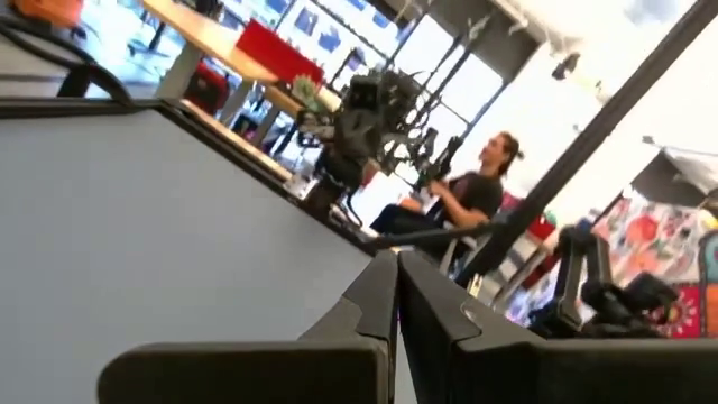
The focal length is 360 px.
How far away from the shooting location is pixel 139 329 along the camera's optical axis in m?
0.295

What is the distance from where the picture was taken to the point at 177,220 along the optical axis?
0.453 meters

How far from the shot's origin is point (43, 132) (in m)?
0.431

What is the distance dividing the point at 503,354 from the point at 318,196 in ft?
2.389

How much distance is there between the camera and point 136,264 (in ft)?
1.151

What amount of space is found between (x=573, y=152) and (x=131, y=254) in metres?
0.761

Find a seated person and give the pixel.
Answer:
[477, 196]

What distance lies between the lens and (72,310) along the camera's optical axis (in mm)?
273

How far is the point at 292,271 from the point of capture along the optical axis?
1.735 ft

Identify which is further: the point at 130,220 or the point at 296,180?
the point at 296,180

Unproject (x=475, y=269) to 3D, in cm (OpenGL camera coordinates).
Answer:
(24.6, -14.0, -79.1)

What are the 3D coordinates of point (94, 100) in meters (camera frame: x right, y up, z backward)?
(-0.408, 0.161, -0.548)

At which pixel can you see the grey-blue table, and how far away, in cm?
(146, 225), 41.0 cm

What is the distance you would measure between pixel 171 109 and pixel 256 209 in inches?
11.78

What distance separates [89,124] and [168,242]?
0.257 metres

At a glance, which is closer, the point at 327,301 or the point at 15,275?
the point at 15,275

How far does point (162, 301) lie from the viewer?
33.4 centimetres

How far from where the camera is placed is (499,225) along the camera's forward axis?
0.772 m

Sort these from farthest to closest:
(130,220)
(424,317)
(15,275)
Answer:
(130,220) > (15,275) > (424,317)
